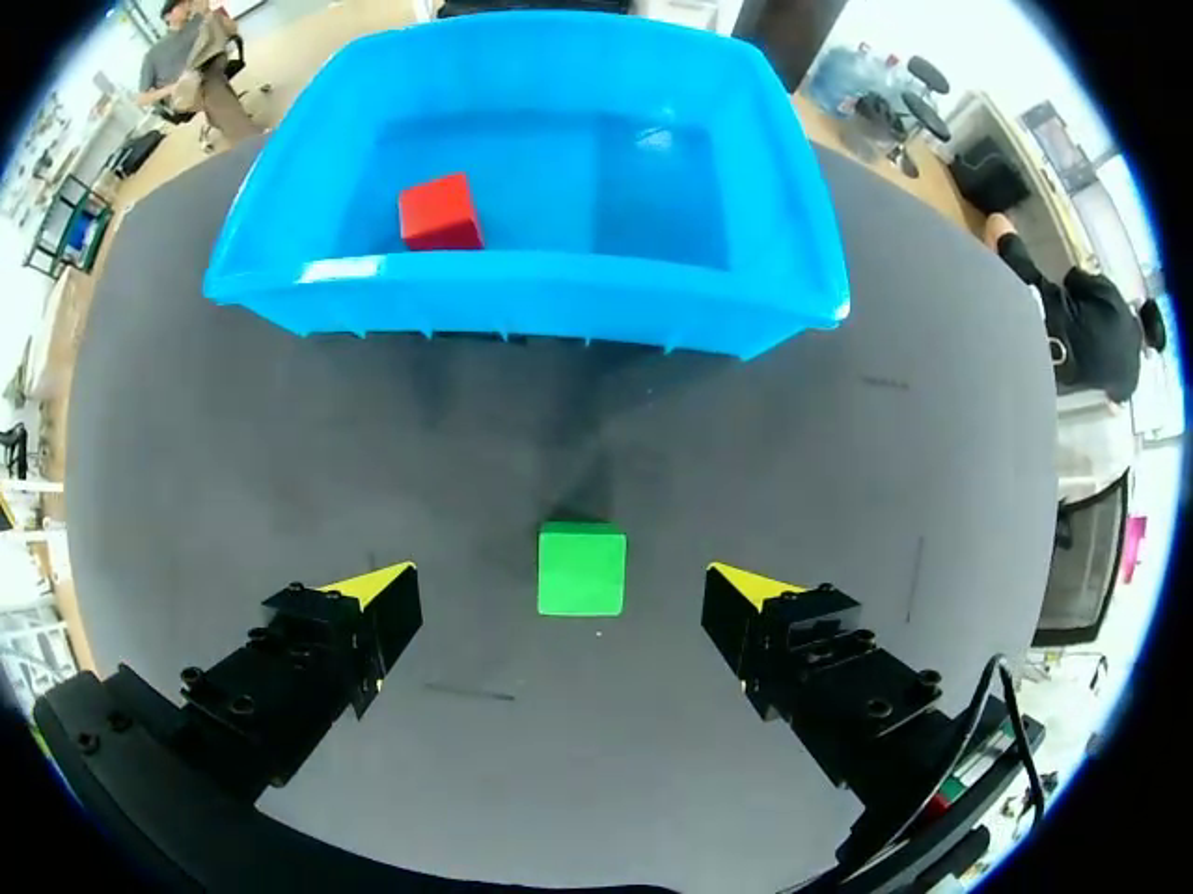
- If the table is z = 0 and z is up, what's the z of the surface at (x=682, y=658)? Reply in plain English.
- Its height is 0.0 inches.
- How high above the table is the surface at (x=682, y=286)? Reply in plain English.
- It's 2.8 inches up.
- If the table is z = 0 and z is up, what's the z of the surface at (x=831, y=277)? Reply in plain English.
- Its height is 2.8 inches.
